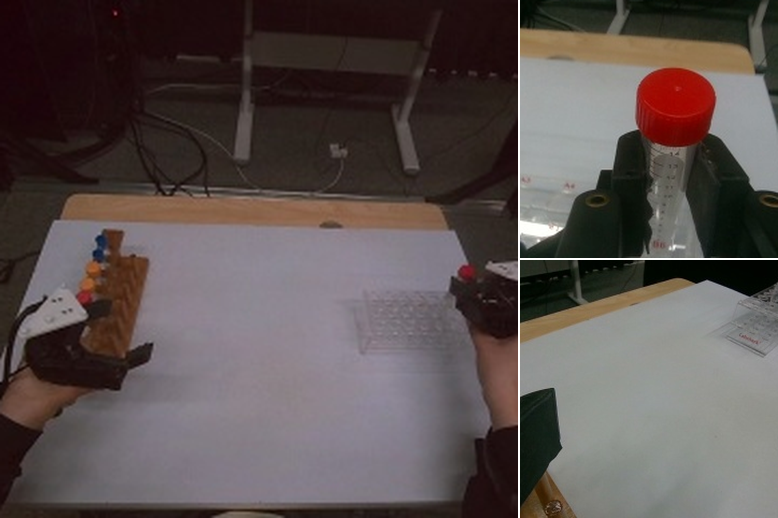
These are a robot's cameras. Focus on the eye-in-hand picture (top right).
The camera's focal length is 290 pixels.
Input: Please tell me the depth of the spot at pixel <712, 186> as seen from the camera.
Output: approximately 3.0 inches
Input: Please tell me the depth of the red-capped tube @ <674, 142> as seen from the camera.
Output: approximately 2.9 inches
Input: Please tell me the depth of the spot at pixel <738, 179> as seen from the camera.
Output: approximately 2.9 inches
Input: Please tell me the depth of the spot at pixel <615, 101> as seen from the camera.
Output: approximately 11.7 inches
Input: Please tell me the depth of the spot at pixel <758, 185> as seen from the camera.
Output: approximately 9.1 inches
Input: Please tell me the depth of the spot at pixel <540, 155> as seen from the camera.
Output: approximately 9.7 inches
